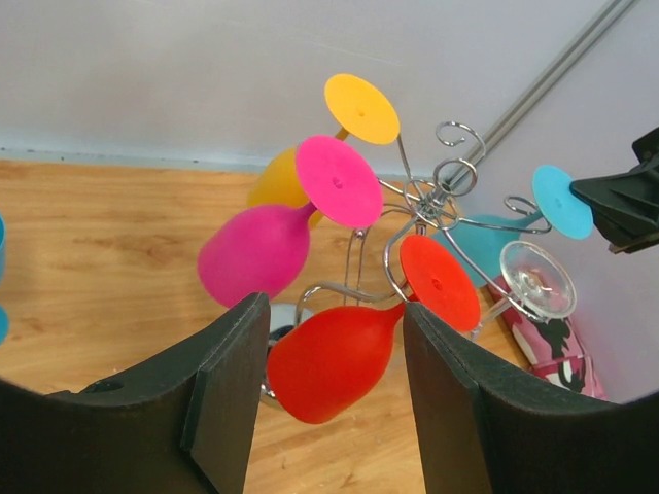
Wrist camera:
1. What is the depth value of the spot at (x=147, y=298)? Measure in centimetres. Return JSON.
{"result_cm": 55.4}
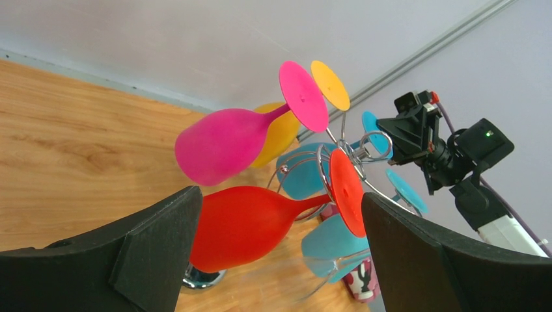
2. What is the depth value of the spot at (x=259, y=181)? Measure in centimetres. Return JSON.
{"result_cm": 71.7}
